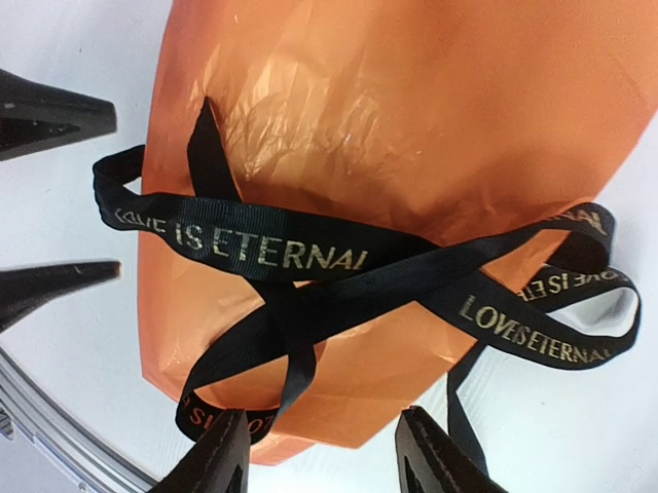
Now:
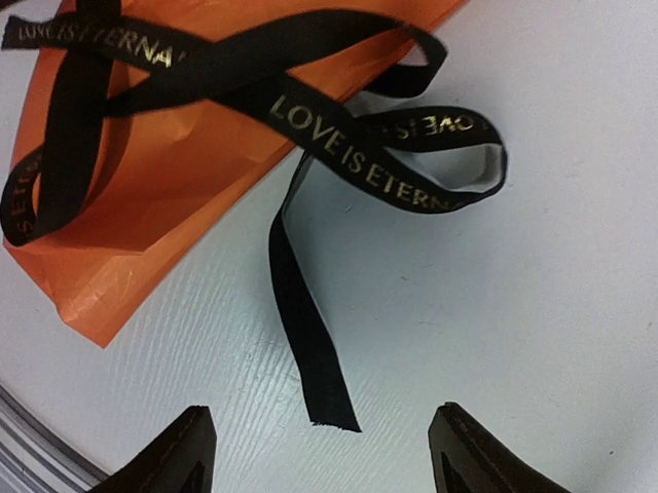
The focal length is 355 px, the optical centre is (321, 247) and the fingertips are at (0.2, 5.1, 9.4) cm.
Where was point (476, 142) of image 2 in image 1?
[616, 286]
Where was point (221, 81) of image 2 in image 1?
[423, 284]
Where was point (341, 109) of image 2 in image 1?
[520, 299]
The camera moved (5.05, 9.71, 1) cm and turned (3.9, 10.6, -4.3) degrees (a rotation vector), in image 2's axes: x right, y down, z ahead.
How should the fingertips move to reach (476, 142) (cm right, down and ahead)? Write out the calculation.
Match in image 1: (616, 286)
Lens distortion: too large to triangulate
Estimated depth: about 16.6 cm
Right of the camera: about 8.0 cm
Down from the camera: about -5.4 cm
Offset = (right, down, depth) - fingertips = (8.0, -5.4, 16.6) - (0.2, 5.1, 9.4) = (7.8, -10.5, 7.2) cm
Between the fingers? no
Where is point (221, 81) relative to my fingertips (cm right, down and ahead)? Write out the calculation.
Match in image 1: (423, 284)
Lens distortion: too large to triangulate
Estimated depth: about 13.3 cm
Right of the camera: about -4.2 cm
Down from the camera: about -6.9 cm
Offset = (right, down, depth) - fingertips = (-4.2, -6.9, 13.3) - (0.2, 5.1, 9.4) = (-4.4, -12.0, 3.9) cm
Between the fingers? no
